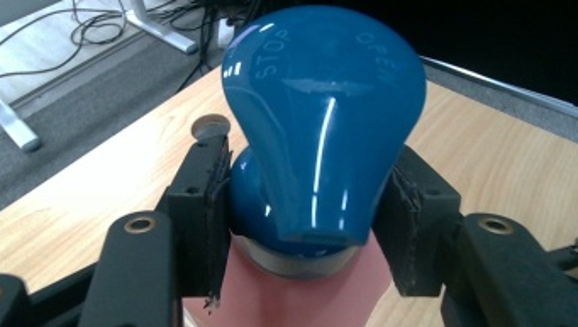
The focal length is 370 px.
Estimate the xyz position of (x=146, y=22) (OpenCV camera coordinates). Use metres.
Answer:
(-0.683, -0.674, 1.744)

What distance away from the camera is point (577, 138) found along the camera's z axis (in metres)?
1.296

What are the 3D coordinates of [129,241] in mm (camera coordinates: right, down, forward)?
(-30, 15, 68)

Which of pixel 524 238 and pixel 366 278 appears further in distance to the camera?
pixel 366 278

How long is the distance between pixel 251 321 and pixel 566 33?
1.462 m

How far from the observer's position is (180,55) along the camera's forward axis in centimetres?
165.8

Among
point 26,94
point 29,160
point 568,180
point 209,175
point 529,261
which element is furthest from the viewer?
point 26,94

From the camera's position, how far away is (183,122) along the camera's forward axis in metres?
0.463

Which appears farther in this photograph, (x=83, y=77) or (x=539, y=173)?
(x=83, y=77)

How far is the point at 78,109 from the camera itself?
143.2 cm

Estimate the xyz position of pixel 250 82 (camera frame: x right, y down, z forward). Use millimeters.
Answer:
(-8, -17, 78)

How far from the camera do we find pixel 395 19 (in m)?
1.455

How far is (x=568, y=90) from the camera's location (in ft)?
4.241

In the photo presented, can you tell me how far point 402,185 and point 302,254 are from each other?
0.030 metres

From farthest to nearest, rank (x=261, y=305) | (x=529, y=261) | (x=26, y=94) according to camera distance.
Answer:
(x=26, y=94), (x=261, y=305), (x=529, y=261)

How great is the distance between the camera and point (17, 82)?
152.5cm

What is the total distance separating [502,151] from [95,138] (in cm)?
132.3

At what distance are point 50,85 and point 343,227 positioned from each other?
1808 mm

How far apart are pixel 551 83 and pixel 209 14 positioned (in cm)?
144.9

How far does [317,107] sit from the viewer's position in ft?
0.241

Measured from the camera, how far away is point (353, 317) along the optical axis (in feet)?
0.373

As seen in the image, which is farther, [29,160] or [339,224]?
[29,160]

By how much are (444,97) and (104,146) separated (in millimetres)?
434
